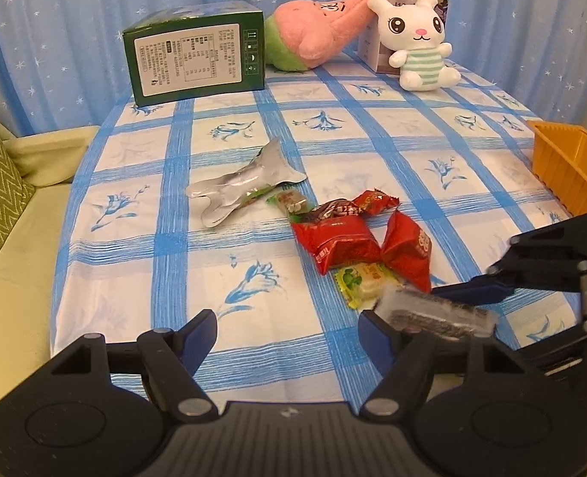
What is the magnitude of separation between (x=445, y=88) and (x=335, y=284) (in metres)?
0.498

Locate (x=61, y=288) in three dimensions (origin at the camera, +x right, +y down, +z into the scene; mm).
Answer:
(-187, 41, 208)

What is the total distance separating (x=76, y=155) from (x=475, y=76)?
1102mm

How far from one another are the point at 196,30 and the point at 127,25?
0.489m

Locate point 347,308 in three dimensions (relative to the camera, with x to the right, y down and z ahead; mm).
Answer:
(37, 48, 217)

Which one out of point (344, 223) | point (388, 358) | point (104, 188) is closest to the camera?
point (388, 358)

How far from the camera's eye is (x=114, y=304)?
8.15 inches

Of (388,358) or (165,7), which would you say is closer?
(388,358)

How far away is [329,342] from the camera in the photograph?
19.9 centimetres

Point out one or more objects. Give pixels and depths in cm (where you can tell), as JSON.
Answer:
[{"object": "white rabbit plush", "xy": [419, 42], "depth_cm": 41.8}, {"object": "pink plush", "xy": [323, 31], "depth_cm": 43.9}, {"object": "ribbed orange basket", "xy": [579, 168]}, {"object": "green carton", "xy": [196, 52], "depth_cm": 38.2}]

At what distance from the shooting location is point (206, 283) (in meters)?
0.226

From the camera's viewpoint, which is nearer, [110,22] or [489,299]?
[489,299]

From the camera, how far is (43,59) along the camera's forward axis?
658 mm

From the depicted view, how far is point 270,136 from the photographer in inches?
13.90

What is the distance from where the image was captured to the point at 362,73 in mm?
521

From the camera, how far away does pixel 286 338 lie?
0.200 metres

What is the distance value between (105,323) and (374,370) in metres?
0.188

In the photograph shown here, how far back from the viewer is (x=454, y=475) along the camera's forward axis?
0.037 meters
